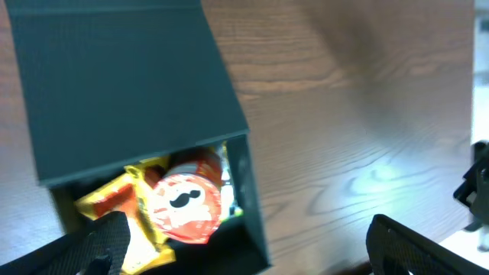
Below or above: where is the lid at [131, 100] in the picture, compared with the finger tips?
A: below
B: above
B: above
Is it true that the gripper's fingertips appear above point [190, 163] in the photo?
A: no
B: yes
A: no
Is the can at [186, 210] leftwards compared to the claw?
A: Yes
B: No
A: Yes
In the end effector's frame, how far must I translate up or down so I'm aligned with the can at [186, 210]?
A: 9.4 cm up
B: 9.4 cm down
B: 9.4 cm down
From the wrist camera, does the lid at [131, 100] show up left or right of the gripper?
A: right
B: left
B: left
